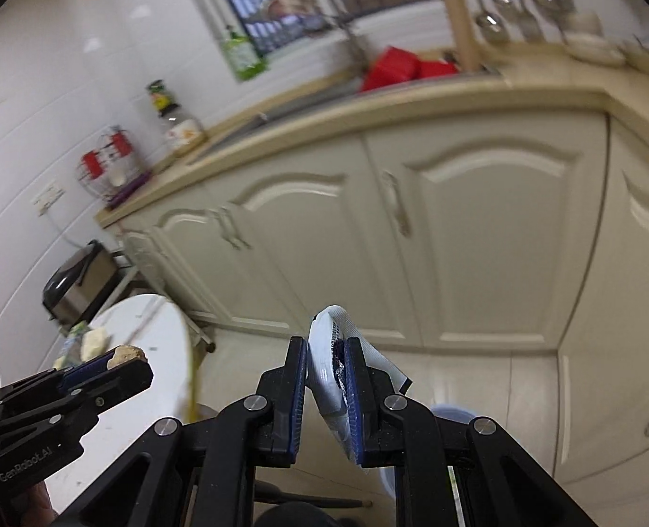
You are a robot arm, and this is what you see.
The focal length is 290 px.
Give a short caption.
Gripper holding a crumpled wrapper in a kitchen
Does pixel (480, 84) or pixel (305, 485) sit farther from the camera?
pixel (305, 485)
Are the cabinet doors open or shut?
The cabinet doors are shut.
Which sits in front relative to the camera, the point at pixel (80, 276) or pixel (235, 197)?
pixel (235, 197)
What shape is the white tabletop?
The white tabletop has a rounded shape.
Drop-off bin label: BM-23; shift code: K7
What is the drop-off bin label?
BM-23
